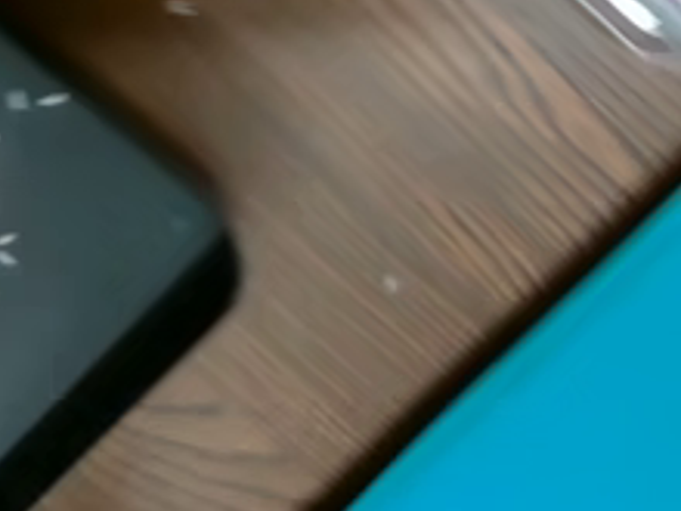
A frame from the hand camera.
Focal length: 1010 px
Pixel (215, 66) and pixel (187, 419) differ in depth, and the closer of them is pixel (215, 66).
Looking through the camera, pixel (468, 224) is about 336 mm away.
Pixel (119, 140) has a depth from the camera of 319 mm.
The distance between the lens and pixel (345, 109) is 319 mm.
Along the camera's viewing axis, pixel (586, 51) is 313 mm out.
